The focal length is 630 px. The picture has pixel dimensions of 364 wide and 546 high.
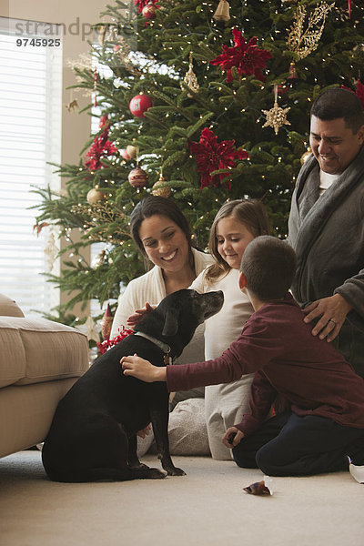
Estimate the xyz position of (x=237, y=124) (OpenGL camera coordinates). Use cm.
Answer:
(28, 76, -318)

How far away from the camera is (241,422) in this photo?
6.52 ft

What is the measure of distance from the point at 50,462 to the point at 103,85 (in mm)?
2321

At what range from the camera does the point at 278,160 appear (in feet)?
9.49

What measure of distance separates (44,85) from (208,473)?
3.68 meters

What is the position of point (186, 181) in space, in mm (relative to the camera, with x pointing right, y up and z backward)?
(20, 452, -3092)

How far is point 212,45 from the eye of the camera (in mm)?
3109

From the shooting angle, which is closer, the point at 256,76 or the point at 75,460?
the point at 75,460

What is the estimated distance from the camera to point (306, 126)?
3096mm

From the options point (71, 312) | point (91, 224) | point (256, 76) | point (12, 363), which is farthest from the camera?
point (71, 312)

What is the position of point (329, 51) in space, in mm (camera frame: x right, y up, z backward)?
(736, 1102, -3115)

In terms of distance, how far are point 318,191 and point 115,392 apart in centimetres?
102

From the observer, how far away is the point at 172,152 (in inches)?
119

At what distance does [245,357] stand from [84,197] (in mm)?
2086

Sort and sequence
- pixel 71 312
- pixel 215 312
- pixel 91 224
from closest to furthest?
pixel 215 312
pixel 91 224
pixel 71 312

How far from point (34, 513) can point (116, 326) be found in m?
1.25

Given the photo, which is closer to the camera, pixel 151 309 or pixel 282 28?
pixel 151 309

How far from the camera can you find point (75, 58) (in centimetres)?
450

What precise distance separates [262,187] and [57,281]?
138 centimetres

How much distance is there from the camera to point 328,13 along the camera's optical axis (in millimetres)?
3158

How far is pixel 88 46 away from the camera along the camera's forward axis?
4508 mm

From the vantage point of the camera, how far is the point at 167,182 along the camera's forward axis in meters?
2.95

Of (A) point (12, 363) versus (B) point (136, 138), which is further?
(B) point (136, 138)
